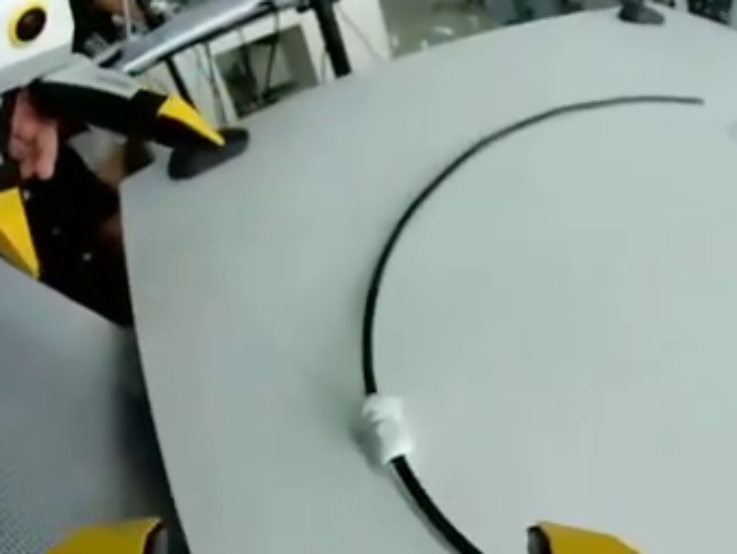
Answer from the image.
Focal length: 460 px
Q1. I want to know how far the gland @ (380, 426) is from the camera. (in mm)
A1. ~204 millimetres

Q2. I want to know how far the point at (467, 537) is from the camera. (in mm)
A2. ~169 millimetres

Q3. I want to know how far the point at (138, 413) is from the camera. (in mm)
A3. ~271 millimetres

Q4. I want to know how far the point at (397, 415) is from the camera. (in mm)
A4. ~214 millimetres

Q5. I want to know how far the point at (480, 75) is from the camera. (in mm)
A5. ~534 millimetres

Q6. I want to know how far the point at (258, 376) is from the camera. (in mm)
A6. ~257 millimetres

